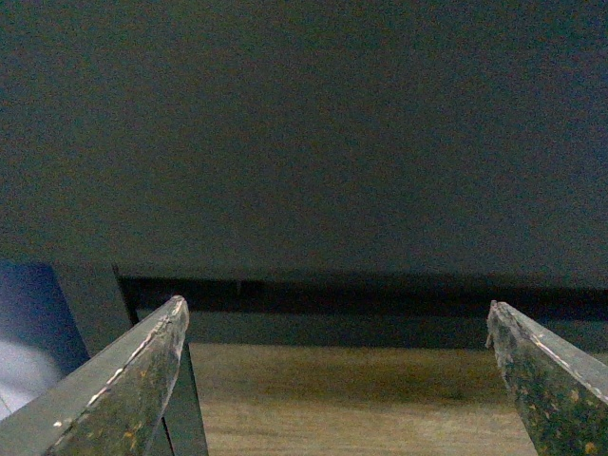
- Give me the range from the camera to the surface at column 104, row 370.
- Roughly 7.0 centimetres.
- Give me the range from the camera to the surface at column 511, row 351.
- Roughly 9.0 centimetres.
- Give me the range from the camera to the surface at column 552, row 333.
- Roughly 8.4 centimetres.
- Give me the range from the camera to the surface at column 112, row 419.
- Roughly 6.8 centimetres.
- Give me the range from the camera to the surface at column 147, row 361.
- Roughly 7.9 centimetres.
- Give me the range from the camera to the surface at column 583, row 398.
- Roughly 7.0 centimetres.
